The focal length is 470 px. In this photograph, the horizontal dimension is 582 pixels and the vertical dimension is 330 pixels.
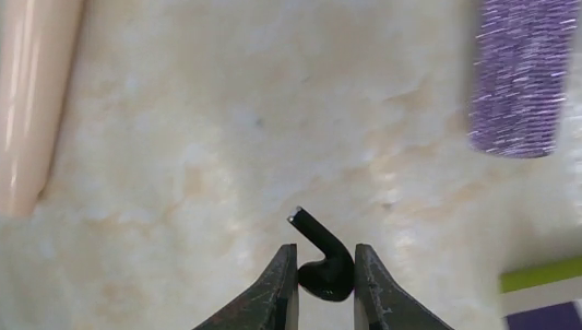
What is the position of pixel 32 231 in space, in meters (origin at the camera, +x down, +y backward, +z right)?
(0.047, -0.347, -0.179)

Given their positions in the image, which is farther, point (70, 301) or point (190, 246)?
point (70, 301)

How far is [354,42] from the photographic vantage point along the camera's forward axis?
0.781 feet

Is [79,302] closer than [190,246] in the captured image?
No

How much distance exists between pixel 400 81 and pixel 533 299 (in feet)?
0.403

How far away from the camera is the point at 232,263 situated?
296 millimetres

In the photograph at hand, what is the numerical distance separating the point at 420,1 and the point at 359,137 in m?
0.073

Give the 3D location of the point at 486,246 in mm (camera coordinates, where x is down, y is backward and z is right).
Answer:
(43, -238, 103)

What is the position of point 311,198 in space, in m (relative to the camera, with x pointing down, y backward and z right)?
(0.019, -0.267, 0.012)

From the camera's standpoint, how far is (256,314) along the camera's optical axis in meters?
0.088

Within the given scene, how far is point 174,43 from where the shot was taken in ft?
0.895

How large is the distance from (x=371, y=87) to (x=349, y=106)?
1.5 cm

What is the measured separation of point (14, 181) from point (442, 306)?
266 mm

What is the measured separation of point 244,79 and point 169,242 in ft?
0.386

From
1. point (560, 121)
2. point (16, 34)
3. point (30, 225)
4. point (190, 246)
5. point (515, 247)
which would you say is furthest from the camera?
point (30, 225)

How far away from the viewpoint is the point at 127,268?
0.326 metres

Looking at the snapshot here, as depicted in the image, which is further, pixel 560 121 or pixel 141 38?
pixel 141 38

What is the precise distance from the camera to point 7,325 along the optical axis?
1.253ft

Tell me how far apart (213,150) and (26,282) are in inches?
7.63

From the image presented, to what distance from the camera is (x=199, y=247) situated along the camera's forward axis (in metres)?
0.302

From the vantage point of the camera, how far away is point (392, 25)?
0.229m

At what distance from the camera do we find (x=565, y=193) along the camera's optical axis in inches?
8.61

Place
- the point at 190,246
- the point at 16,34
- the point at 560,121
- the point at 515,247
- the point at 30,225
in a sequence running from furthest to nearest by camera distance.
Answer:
the point at 30,225 > the point at 190,246 > the point at 16,34 > the point at 515,247 > the point at 560,121
